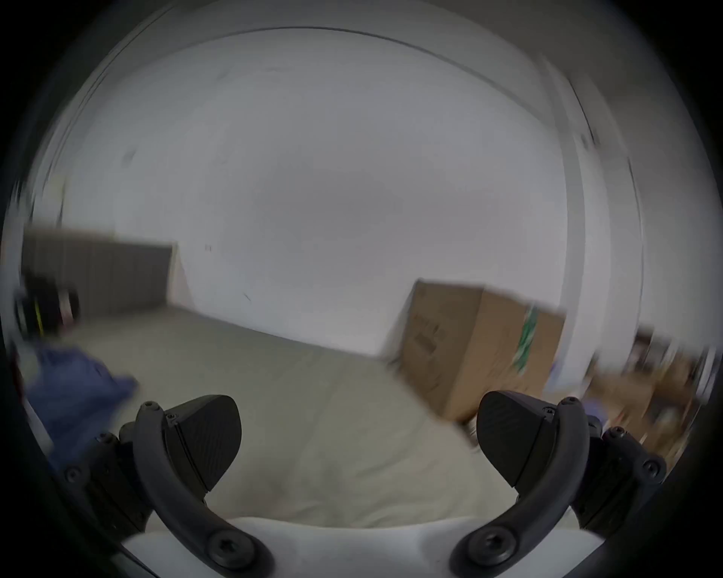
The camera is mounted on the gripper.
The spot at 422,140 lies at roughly 0.62 m from the camera.
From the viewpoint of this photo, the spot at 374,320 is 0.74 m away.
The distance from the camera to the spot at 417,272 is 0.71 m.
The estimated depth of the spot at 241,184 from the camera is 0.66 m.
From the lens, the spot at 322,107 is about 0.59 m away.
